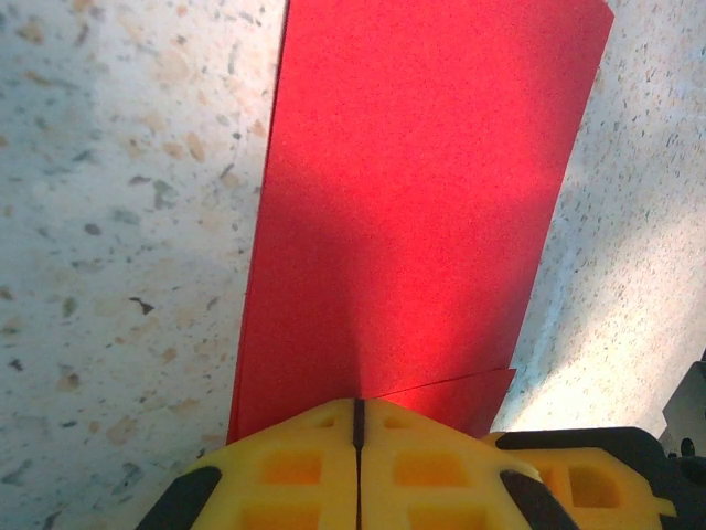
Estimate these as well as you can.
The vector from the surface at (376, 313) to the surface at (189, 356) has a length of 3.8 cm.
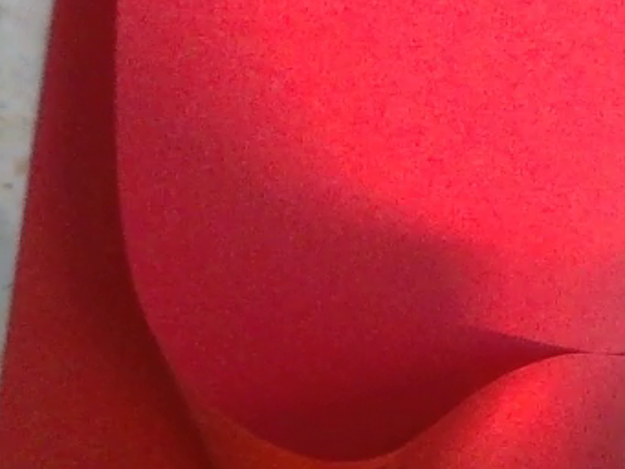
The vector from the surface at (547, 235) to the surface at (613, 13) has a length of 2.9 cm.
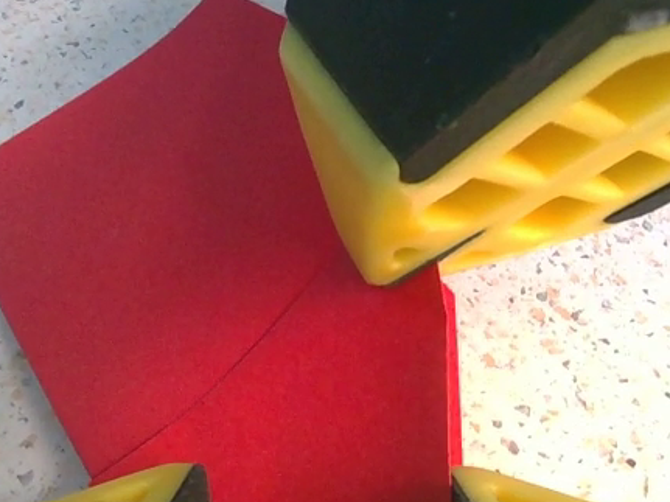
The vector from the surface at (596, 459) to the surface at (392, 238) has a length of 8.9 cm.
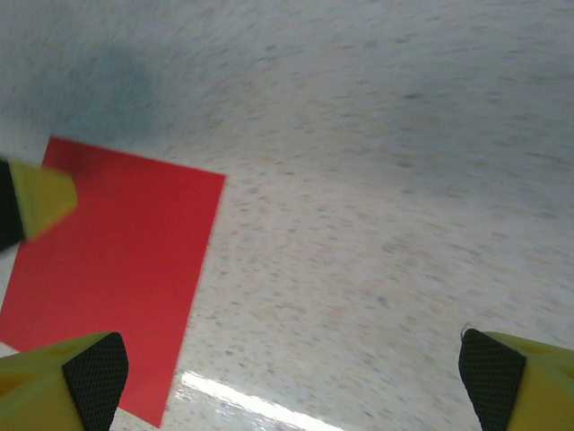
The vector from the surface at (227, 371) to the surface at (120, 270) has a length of 11.7 cm.
